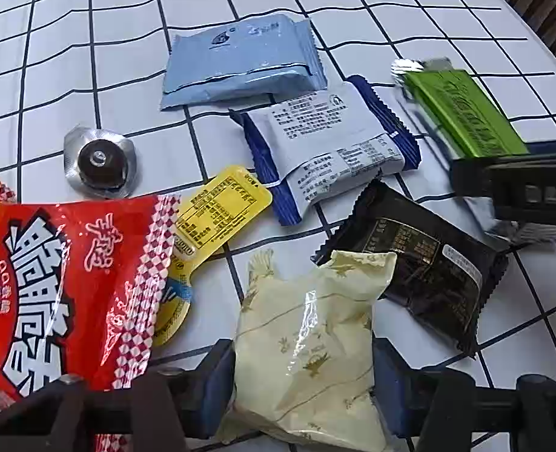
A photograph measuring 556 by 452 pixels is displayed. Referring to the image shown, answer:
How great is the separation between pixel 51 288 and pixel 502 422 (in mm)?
137

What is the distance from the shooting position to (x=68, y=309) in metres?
0.136

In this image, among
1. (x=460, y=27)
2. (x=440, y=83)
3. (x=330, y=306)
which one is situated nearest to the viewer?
(x=330, y=306)

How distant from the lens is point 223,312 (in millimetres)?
184

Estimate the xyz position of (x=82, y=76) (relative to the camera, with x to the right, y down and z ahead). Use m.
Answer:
(-0.114, -0.087, 0.236)

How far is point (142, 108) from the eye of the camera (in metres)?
0.229

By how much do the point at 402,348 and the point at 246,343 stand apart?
8.2 cm

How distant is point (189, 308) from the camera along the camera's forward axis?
0.602ft

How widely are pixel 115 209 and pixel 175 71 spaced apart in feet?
0.364

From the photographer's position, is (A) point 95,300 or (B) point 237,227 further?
(B) point 237,227

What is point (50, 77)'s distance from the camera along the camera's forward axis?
234 mm

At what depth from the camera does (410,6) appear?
29.8 centimetres

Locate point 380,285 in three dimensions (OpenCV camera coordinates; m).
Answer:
(0.031, 0.018, 0.133)

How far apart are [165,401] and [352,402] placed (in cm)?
6.2

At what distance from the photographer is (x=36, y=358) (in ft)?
0.420

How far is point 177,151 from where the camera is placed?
218 mm

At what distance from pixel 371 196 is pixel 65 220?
0.122 meters

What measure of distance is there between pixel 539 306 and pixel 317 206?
12.4 centimetres

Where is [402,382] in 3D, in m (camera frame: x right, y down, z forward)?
(0.030, 0.037, 0.101)

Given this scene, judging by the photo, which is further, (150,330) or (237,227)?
(237,227)

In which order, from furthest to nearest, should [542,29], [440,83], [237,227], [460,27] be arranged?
[542,29]
[460,27]
[440,83]
[237,227]

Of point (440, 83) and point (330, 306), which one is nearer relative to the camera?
point (330, 306)

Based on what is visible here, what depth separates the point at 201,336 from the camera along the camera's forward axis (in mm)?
179
